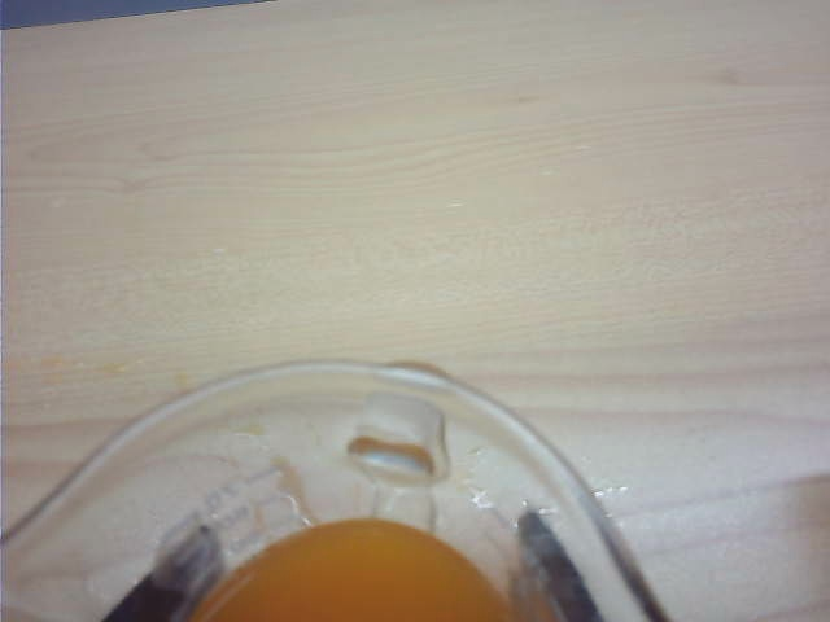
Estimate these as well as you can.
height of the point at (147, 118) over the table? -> Roughly 0mm
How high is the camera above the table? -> Roughly 114mm
